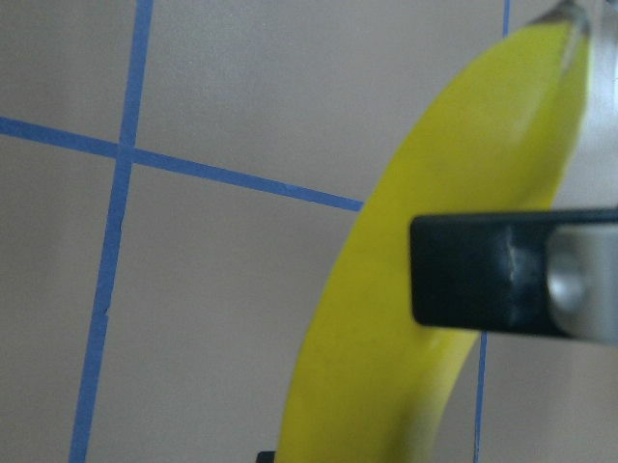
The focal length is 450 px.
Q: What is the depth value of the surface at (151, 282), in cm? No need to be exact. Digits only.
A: 31
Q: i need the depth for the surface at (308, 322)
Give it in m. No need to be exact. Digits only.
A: 0.37
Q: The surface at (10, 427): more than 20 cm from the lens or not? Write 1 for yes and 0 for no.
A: 1
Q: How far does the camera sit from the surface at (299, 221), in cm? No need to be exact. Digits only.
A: 36
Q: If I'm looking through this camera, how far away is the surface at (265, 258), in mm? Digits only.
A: 346
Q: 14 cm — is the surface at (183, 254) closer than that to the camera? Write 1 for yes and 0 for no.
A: 0
